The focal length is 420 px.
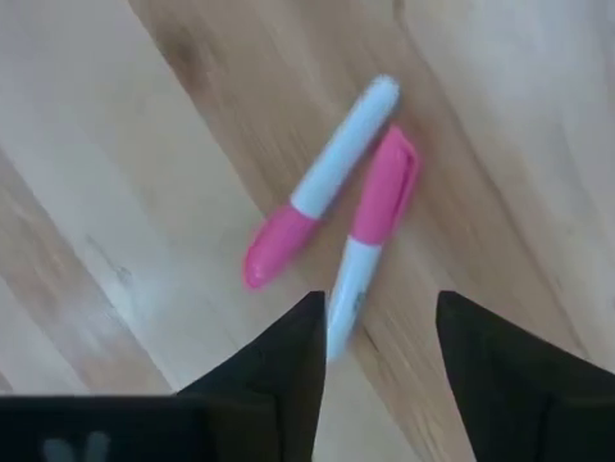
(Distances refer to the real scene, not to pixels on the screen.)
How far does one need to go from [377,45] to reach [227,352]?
0.13 meters

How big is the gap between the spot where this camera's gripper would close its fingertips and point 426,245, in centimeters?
4.5

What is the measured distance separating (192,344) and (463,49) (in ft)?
0.51

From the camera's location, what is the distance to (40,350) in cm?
21.5

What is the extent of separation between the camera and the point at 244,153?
15.5 centimetres

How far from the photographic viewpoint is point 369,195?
5.51 inches

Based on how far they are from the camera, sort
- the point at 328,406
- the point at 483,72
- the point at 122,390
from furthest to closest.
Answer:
the point at 122,390
the point at 328,406
the point at 483,72

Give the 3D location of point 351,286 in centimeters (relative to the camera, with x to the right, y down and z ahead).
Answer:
(1.6, 2.0, 15.1)

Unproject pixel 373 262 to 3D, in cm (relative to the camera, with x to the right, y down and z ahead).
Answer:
(2.4, 1.1, 14.8)

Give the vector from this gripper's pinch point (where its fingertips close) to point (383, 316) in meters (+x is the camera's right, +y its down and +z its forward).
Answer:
(0.009, 0.013, 0.048)

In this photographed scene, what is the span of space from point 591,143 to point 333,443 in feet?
0.50

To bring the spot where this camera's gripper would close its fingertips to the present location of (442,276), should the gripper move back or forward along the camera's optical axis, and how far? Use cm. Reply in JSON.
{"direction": "forward", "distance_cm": 3.7}

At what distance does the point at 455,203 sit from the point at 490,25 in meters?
0.06

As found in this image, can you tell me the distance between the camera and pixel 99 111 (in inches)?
6.59

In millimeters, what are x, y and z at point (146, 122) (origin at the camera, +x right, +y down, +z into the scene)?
(-60, -41, 163)

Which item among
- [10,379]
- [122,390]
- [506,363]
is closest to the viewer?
[506,363]

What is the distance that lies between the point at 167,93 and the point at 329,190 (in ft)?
0.23

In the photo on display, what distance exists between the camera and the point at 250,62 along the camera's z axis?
0.14 m

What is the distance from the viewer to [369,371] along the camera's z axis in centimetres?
16.5

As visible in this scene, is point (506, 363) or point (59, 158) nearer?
point (506, 363)

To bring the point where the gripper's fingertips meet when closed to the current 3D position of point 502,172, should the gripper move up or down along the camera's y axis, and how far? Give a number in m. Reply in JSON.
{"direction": "up", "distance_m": 0.038}

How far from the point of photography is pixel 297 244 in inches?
6.12

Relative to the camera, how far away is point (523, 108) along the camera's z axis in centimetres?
12.3

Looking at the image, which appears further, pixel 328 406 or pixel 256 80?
pixel 328 406

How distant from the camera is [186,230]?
171 mm

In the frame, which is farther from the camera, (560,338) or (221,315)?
(221,315)

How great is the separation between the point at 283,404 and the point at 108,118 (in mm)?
145
